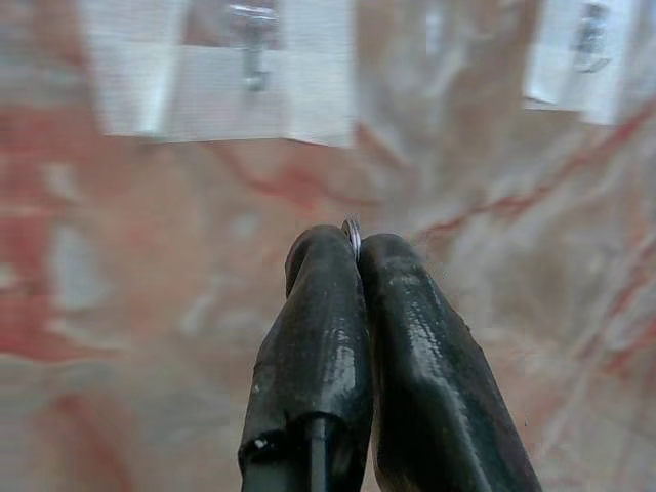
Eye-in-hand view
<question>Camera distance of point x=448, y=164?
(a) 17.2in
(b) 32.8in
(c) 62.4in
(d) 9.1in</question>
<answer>d</answer>
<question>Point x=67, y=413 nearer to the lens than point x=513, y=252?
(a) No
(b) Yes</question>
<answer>b</answer>
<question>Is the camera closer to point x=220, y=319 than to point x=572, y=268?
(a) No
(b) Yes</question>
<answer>b</answer>
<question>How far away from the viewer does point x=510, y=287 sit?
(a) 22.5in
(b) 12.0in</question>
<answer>b</answer>
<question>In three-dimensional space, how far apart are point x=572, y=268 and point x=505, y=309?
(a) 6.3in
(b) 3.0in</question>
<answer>b</answer>
